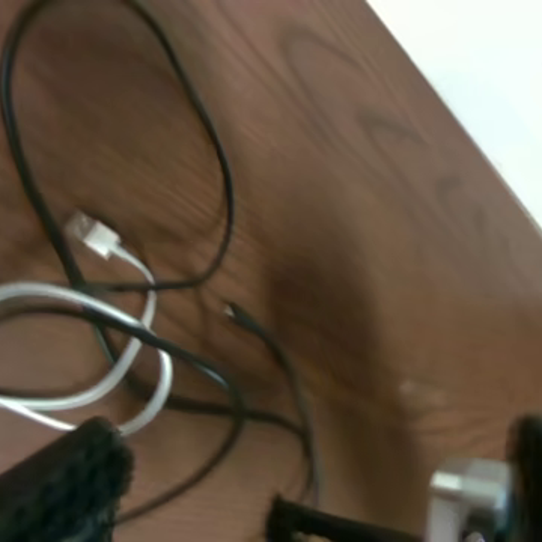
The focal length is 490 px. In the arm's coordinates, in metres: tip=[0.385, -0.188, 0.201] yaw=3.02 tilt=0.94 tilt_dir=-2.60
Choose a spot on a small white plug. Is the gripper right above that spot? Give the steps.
Small white plug: pixel (97, 235)
Spot straight below the gripper: (4, 355)
Gap right in the image ~ 0.042 m
Gap up in the image ~ 0.063 m
Image right, in the arm's axes = (cos(yaw), sin(yaw)) = (cos(3.02), sin(3.02)) = (-0.993, 0.121)
Image up, in the arm's axes = (-sin(yaw), cos(yaw)) = (-0.121, -0.993)
Move = gap right * image right + gap up * image up = 0.042 * (-0.993, 0.121) + 0.063 * (-0.121, -0.993) = (-0.049, -0.057) m
New position = tip + move = (0.385, -0.188) + (-0.049, -0.057) = (0.336, -0.245) m
Distance to move = sqrt((-0.049)**2 + (-0.057)**2) = 0.075 m
Lined up (within 0.02 m)? 0.075 >= 0.02, so no
